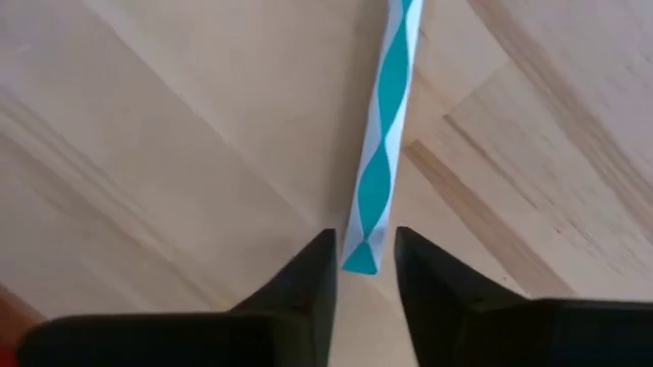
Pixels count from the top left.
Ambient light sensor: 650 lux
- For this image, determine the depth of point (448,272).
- Maybe 7.2 centimeters.
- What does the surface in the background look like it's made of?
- Light-coloured wood
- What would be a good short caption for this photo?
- Gripper reaching for a patterned stick
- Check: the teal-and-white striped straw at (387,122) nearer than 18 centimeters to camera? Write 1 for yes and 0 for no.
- 1
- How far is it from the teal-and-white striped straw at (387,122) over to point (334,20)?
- It comes to 3.7 centimeters.
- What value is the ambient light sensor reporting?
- The ambient light sensor reports 650 lux.
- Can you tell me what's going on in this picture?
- Two black gripper fingers are positioned on either side of the end of a slim teal-and-white object above a wooden surface.
